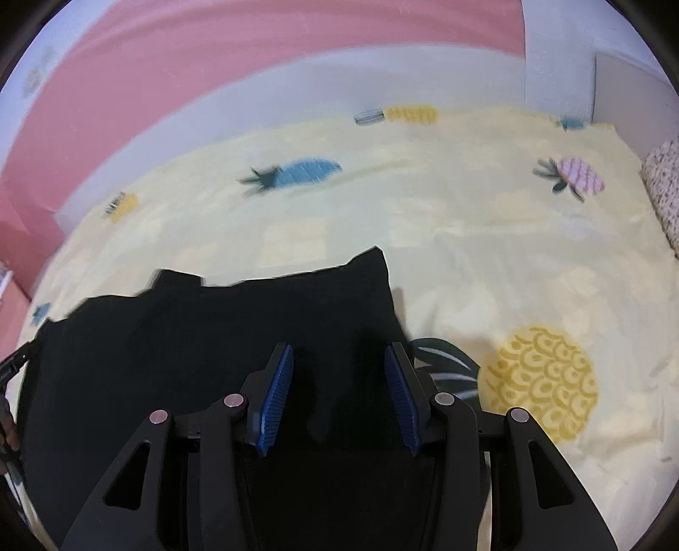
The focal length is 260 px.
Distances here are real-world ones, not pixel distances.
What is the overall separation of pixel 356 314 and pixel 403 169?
283 millimetres

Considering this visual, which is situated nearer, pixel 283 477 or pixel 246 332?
pixel 283 477

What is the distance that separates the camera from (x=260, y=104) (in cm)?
47.9

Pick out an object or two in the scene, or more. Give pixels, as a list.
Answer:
- speckled cushion (666,191)

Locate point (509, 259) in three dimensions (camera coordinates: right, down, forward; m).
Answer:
(0.172, -0.026, 0.219)

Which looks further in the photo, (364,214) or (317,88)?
(317,88)

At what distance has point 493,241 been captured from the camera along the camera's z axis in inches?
9.35

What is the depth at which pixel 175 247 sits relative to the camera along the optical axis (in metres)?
0.35

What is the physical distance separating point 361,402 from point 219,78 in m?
0.67

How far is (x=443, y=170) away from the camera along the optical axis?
33.4 centimetres

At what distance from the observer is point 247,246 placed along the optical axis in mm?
310

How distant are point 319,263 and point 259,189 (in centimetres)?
20.6

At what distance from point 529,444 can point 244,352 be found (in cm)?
14.1

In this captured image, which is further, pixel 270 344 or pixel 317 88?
pixel 317 88

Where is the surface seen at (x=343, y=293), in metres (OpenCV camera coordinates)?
(0.003, 0.005, 0.157)

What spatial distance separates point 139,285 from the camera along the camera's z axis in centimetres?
31.4

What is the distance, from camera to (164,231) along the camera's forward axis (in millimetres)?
382

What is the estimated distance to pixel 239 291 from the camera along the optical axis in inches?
6.20
